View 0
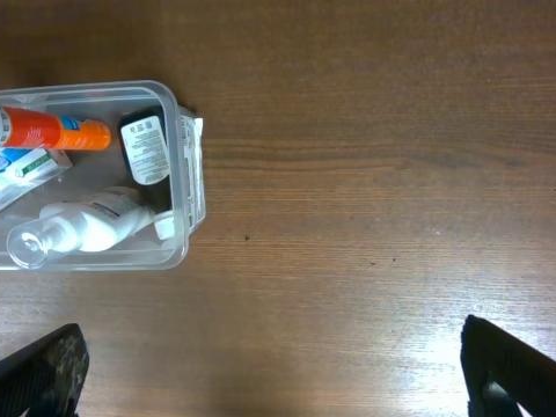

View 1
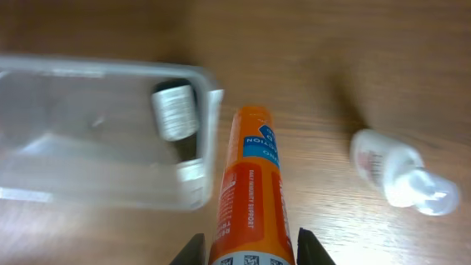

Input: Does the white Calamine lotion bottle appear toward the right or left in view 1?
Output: right
